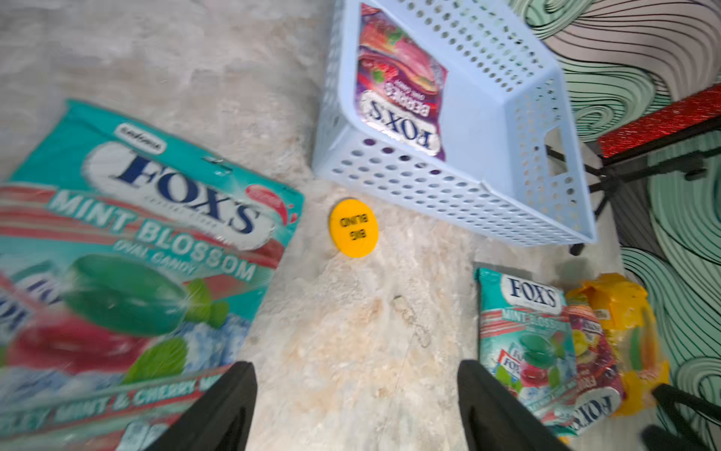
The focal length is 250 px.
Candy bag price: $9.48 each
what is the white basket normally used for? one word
Storage
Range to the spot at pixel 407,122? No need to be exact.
It's 24 cm away.
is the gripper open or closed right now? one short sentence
The gripper is open.
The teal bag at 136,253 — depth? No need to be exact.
It's about 13 cm away.
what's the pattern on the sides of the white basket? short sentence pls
The sides have rows of small round holes.
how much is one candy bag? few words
$9.48 each
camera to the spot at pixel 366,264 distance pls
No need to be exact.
Somewhere near 23 cm.
